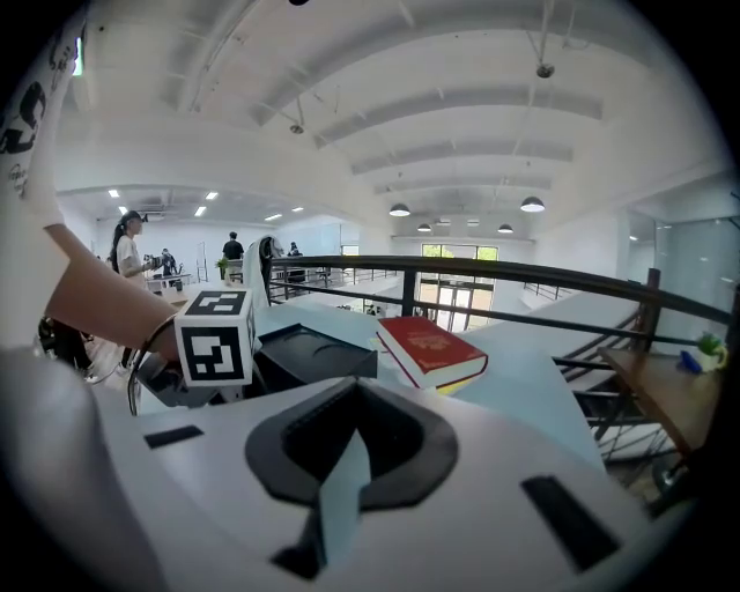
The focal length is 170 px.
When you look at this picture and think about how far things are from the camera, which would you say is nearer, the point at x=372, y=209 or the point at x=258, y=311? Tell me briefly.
It's the point at x=258, y=311.

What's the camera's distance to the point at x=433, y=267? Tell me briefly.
The camera is 0.77m from the point at x=433, y=267.

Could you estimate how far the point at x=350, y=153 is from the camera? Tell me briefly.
About 3.67m.

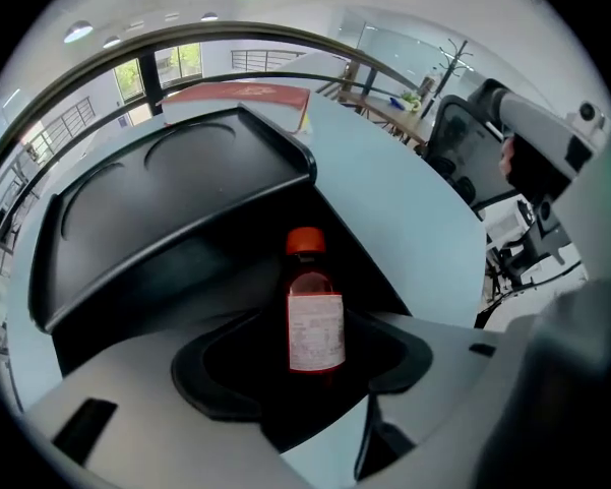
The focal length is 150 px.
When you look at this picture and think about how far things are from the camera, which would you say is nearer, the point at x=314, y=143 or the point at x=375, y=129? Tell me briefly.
It's the point at x=314, y=143.

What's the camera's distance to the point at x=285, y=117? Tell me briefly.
The camera is 0.20m from the point at x=285, y=117.

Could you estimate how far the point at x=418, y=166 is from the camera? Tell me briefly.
About 0.31m.

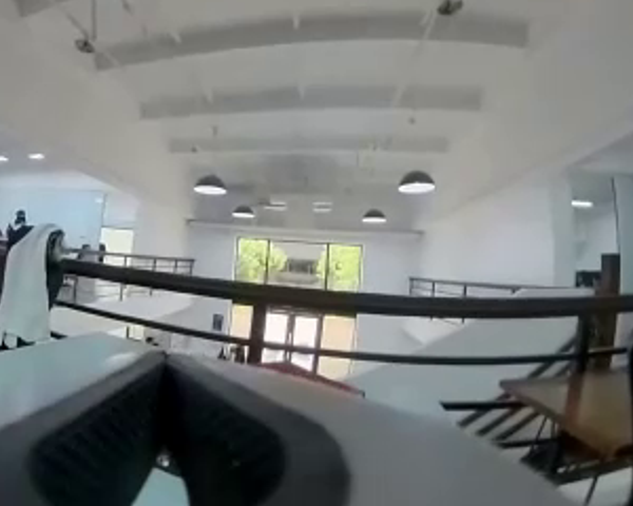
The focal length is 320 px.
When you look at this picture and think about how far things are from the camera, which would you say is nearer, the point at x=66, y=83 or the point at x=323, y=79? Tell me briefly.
It's the point at x=66, y=83.

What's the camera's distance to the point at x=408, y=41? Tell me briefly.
The camera is 3.46m from the point at x=408, y=41.

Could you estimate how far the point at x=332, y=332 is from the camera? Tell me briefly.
About 8.56m.

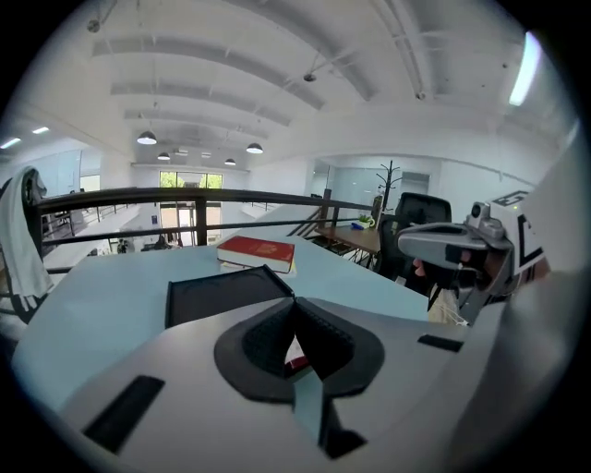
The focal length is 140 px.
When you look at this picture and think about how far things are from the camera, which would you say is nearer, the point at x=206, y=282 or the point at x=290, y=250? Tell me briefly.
It's the point at x=206, y=282.

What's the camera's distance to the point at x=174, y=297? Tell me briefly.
The camera is 0.22m from the point at x=174, y=297.

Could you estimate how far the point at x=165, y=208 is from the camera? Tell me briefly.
About 5.18m.

